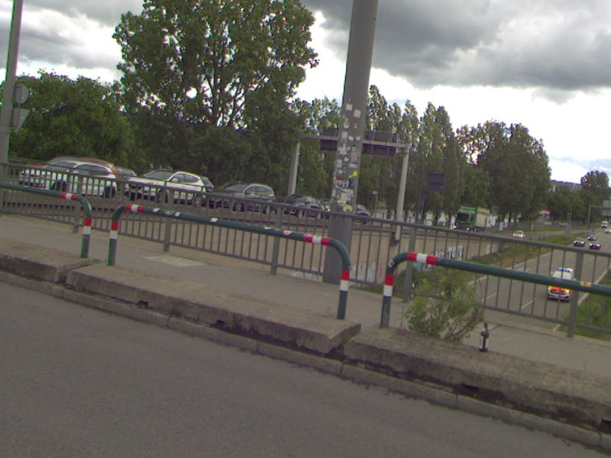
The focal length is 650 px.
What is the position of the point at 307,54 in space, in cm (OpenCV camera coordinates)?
(23, -1397, 5364)

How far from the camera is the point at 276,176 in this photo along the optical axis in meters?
64.3

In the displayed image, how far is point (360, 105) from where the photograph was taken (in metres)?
9.11

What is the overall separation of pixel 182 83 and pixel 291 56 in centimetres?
902

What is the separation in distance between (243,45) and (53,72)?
13830 mm

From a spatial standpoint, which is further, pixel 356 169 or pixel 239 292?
pixel 356 169

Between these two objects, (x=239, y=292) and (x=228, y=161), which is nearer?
(x=239, y=292)

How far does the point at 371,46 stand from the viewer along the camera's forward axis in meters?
9.10

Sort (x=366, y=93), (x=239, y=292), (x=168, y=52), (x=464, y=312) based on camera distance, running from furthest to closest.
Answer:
1. (x=168, y=52)
2. (x=366, y=93)
3. (x=239, y=292)
4. (x=464, y=312)

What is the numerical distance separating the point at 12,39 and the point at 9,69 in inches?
36.8

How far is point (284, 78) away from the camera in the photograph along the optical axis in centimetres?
5139

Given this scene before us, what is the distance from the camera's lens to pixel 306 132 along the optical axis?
66.9m

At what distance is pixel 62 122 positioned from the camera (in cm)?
3921

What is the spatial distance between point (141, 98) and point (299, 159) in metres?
17.2

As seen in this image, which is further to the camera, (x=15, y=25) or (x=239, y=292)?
(x=15, y=25)

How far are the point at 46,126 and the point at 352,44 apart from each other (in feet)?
116

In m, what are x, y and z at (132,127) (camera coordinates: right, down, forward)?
(-13.68, -7.84, 53.01)

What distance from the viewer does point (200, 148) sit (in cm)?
5045

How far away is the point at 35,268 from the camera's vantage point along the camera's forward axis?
7.60 meters

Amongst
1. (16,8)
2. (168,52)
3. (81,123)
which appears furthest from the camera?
(168,52)

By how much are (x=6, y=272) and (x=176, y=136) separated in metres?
50.4

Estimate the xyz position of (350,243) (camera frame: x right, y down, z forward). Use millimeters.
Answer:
(650, 196, 9055)

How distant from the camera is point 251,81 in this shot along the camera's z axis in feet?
173
